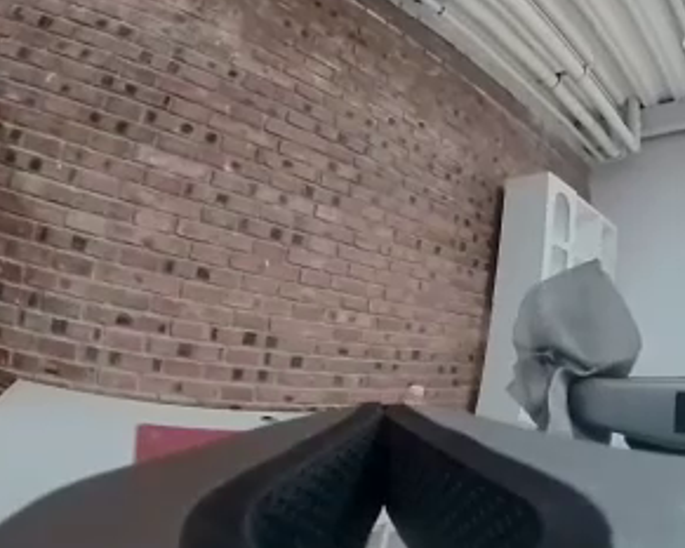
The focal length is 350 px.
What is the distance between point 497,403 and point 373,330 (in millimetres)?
738

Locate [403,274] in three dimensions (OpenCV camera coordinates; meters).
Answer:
(0.253, 0.002, 1.459)

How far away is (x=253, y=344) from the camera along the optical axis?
114.6 cm

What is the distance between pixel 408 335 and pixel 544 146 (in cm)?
170.9

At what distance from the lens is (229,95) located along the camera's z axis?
1065 mm

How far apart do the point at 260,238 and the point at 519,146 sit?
1.70 meters

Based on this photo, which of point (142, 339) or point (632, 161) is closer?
point (142, 339)

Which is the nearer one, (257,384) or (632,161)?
(257,384)

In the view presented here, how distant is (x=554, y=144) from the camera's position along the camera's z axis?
7.207ft

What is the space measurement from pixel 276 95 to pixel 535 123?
183.4 centimetres

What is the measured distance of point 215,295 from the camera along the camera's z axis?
108.1 cm

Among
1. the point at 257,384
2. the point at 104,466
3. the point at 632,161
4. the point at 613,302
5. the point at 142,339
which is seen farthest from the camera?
the point at 632,161

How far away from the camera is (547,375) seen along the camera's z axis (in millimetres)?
184

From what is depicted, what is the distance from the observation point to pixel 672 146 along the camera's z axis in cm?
196.8

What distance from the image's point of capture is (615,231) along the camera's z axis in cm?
205.2

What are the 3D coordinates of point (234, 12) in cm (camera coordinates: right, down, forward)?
(-40.2, -90.1, 103.9)

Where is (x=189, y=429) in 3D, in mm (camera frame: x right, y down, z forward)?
(-397, 404, 867)

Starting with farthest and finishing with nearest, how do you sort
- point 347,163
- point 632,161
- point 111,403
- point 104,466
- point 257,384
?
point 632,161, point 347,163, point 257,384, point 111,403, point 104,466

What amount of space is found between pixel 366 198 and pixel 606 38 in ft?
6.43

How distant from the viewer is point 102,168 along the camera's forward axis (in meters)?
0.89

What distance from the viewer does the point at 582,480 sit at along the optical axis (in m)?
0.06

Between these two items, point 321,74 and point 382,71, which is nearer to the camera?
point 321,74

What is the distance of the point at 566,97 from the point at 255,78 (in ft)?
5.96
